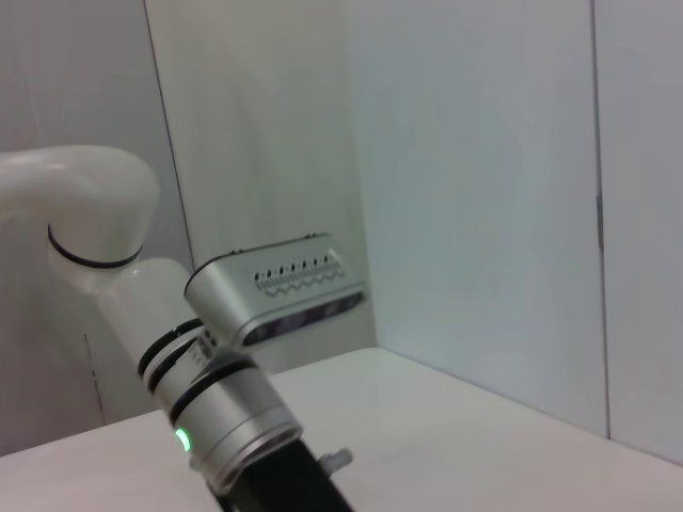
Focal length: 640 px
Taking depth into account, point (73,450) and point (621,22) are sixty-six centimetres apart.
Point (621,22) has a depth from the camera of fifty-one centimetres.
The distance of point (75,396) from point (606,21) is about one hundred seventy-nine centimetres.
The distance from point (541,224) to point (104,346) is one hundred fifty-nine centimetres.
The photo places point (73,450) at a depth of sixty-nine centimetres.
